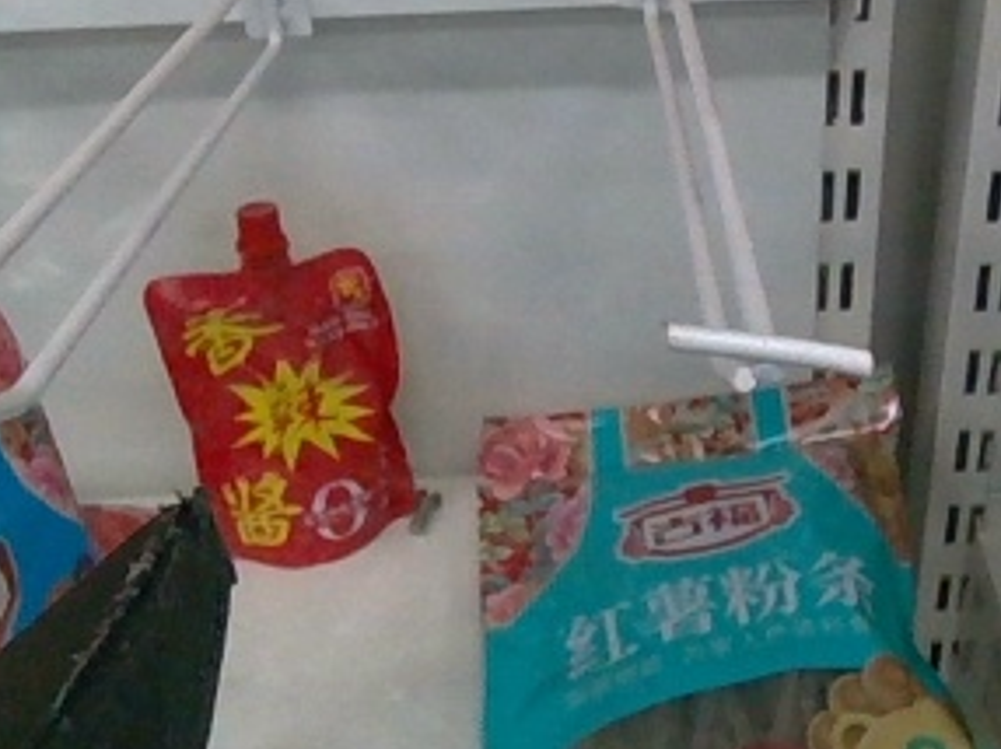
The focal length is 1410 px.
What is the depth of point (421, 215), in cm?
62.4
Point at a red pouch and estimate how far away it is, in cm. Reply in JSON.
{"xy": [274, 348], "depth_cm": 59.4}
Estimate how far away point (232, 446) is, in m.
0.61
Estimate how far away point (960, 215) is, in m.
0.65
